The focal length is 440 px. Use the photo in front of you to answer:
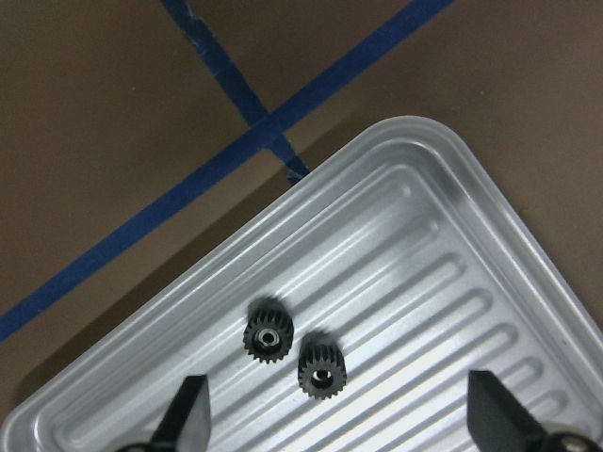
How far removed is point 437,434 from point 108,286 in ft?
0.551

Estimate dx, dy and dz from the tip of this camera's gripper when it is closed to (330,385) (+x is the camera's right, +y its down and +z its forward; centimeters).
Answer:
(0.0, 1.2, 3.2)

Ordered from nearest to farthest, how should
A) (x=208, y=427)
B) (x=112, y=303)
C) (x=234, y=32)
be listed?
(x=208, y=427), (x=234, y=32), (x=112, y=303)

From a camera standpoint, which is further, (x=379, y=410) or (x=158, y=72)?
(x=379, y=410)

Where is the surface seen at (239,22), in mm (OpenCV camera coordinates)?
(-26, -83, 178)

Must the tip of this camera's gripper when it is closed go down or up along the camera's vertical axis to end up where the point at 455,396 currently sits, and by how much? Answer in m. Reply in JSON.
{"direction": "down", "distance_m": 0.021}

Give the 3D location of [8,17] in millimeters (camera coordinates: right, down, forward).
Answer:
(-125, -88, 183)

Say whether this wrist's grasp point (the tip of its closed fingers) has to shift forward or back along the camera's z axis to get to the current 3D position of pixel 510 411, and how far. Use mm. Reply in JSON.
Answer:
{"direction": "back", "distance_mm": 42}

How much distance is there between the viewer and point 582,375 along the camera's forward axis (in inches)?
7.70

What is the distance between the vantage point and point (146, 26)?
181 mm

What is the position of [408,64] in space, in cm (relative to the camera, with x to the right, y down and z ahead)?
(4.2, -6.6, 17.7)

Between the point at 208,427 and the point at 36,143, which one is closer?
the point at 208,427

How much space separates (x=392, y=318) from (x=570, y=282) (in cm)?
7.8

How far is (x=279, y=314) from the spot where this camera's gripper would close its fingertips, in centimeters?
4.5

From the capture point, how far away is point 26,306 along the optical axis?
0.680ft

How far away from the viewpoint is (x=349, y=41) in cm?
17.7

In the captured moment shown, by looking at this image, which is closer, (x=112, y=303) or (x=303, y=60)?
(x=303, y=60)

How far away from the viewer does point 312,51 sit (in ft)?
0.586

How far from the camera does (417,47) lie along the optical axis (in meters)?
0.176

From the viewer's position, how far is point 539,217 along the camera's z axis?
0.186m

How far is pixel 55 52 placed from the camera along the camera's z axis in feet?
0.606

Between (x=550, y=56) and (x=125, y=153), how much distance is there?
0.591 ft

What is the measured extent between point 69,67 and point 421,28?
14.7 cm

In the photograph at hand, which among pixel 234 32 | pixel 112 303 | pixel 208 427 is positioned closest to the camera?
pixel 208 427

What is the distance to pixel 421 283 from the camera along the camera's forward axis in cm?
19.3

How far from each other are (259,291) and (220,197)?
4.5 centimetres

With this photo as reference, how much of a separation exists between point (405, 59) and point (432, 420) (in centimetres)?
16.1
